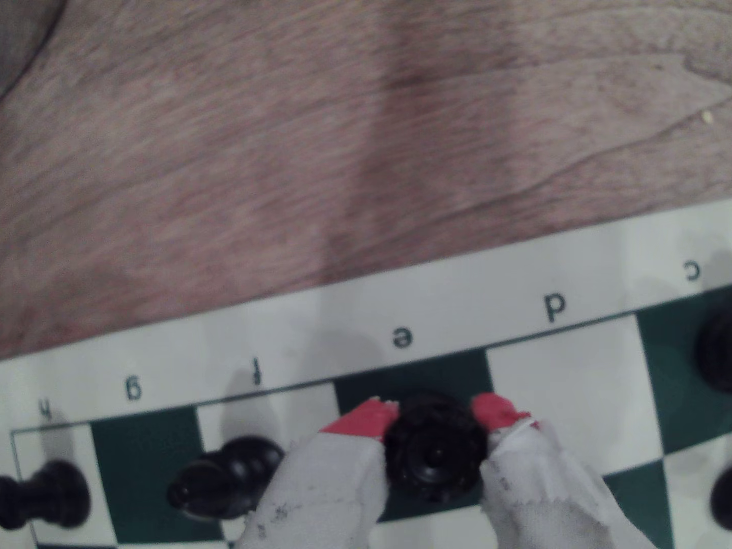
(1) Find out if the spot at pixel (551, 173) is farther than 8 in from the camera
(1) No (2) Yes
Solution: (1) No
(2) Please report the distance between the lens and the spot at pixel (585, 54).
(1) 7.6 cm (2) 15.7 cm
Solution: (2) 15.7 cm
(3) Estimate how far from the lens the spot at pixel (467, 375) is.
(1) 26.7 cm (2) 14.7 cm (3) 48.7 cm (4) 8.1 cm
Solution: (2) 14.7 cm
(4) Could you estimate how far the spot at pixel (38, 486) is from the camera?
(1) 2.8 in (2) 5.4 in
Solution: (2) 5.4 in
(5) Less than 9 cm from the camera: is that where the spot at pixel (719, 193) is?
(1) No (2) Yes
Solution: (1) No
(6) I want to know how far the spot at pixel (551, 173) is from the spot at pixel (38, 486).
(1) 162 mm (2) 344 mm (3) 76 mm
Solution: (1) 162 mm
